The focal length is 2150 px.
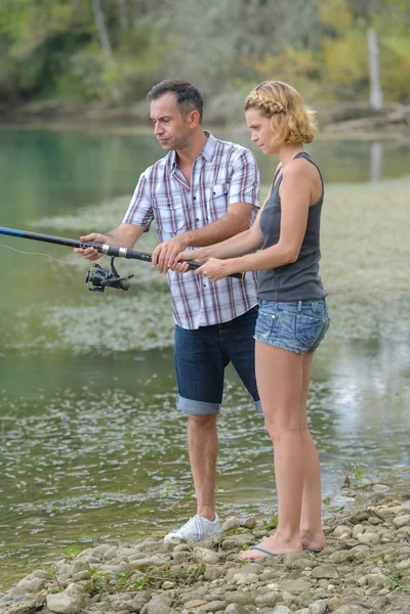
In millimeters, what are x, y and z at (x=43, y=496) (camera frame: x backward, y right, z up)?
(-10367, -778, -917)

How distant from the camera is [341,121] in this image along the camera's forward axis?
7269 cm

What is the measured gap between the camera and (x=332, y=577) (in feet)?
23.0

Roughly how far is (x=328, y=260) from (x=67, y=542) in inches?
597

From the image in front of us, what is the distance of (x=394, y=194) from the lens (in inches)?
1446

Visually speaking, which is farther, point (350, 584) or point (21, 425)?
point (21, 425)

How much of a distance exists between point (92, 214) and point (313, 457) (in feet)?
88.5

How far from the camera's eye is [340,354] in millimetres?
15891

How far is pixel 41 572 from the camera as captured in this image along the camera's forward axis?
312 inches

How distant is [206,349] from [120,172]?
40667 millimetres

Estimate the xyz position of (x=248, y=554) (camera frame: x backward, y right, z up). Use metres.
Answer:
(-7.61, 0.15, -0.88)

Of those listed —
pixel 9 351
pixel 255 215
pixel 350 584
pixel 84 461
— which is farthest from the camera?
pixel 9 351

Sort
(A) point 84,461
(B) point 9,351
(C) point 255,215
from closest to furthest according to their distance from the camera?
(C) point 255,215
(A) point 84,461
(B) point 9,351

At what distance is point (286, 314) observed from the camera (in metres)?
7.25

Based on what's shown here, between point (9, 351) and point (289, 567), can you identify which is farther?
point (9, 351)

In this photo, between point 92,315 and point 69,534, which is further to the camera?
point 92,315

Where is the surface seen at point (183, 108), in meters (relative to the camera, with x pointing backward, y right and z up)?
(-8.17, -0.08, 0.75)

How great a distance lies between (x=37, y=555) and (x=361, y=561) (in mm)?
2013

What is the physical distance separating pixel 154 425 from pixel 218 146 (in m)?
4.52

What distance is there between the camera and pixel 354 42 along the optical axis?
260 ft

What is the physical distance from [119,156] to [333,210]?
25499mm

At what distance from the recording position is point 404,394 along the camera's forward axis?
543 inches

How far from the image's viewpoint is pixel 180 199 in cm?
835
